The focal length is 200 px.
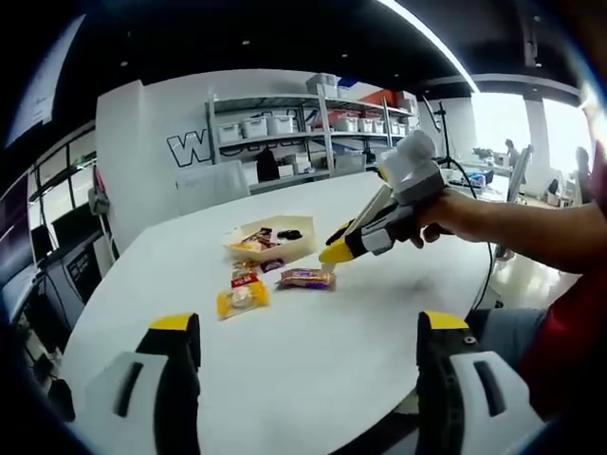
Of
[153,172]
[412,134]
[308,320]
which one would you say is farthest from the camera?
[153,172]

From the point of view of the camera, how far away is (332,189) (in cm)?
101.2

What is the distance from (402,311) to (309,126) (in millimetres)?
3281

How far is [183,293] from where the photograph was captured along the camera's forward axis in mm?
293

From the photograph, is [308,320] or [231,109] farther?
[231,109]

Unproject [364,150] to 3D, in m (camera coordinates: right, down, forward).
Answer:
(1.050, -1.411, 3.388)

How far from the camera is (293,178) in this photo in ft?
8.319

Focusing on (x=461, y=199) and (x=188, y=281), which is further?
(x=188, y=281)

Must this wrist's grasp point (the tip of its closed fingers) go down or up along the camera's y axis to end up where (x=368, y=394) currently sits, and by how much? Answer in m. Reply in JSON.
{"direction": "down", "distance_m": 0.090}

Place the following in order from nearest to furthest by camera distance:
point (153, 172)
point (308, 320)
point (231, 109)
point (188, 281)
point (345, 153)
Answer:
point (308, 320) < point (188, 281) < point (153, 172) < point (231, 109) < point (345, 153)

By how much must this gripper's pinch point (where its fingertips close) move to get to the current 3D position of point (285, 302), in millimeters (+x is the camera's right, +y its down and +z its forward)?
(-26, 51, 132)

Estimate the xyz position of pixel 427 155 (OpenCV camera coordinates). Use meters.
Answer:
(0.129, -0.077, 0.179)

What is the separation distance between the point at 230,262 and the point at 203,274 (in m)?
0.065

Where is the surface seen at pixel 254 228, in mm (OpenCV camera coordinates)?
(-137, 4, 513)

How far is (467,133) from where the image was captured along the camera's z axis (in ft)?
11.381

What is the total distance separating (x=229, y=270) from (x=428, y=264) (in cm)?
35.3

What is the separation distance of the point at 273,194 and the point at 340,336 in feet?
3.183

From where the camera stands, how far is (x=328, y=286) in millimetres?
280

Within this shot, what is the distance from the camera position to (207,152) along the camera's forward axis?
2.355m

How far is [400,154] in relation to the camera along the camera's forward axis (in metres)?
0.192

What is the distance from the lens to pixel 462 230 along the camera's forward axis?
185 millimetres

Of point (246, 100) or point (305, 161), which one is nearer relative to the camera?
point (246, 100)

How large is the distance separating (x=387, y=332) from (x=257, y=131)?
7.872ft

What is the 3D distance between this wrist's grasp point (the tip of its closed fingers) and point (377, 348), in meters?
0.109

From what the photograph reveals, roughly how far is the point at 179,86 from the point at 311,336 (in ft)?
10.633

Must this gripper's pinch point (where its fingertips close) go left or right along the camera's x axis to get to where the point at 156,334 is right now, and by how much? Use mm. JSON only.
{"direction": "left", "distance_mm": 70}

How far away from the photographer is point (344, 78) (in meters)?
3.074
